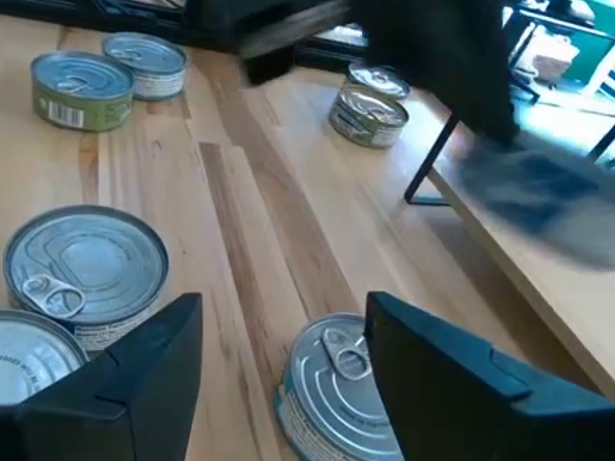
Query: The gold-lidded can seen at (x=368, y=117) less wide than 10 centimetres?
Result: Yes
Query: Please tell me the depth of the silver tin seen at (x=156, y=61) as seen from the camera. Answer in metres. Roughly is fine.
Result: About 0.45 metres
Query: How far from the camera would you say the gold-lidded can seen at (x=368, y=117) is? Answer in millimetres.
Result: About 495 millimetres
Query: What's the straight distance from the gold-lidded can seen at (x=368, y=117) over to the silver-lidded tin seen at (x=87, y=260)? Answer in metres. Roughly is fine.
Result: About 0.36 metres
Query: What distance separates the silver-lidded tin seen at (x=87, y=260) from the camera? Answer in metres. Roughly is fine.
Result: About 0.25 metres
